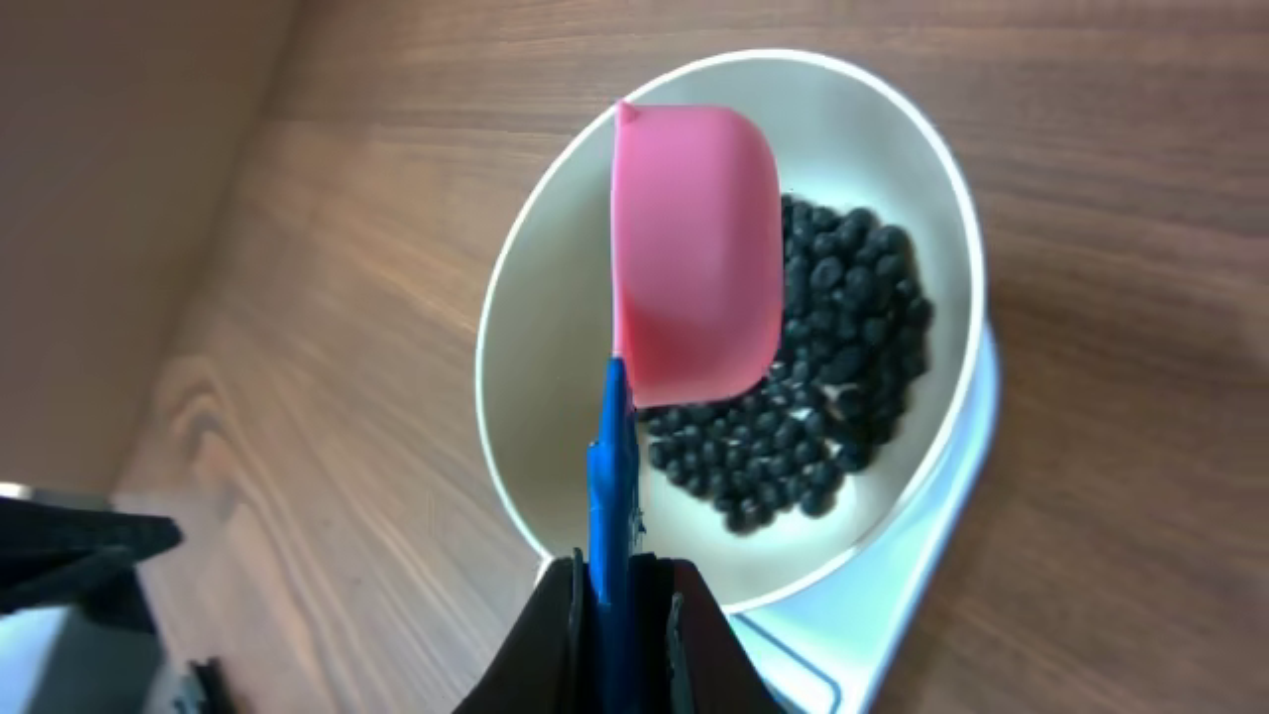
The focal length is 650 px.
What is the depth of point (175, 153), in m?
0.715
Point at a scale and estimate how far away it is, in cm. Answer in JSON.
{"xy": [817, 637], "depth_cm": 22.0}
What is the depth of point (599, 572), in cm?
8.0
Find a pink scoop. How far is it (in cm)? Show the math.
Location: (698, 266)
Endpoints: (614, 254), (780, 249)
Span in the image = √((780 - 614)² + (254 - 249)²) = 166 px
True span ≈ 3.4 cm
Depth = focal length × true span / span in the image = 650 × 3.4 / 166 = 13.3 cm
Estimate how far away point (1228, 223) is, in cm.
19.5
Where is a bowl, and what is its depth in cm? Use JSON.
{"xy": [861, 151], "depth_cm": 19.4}
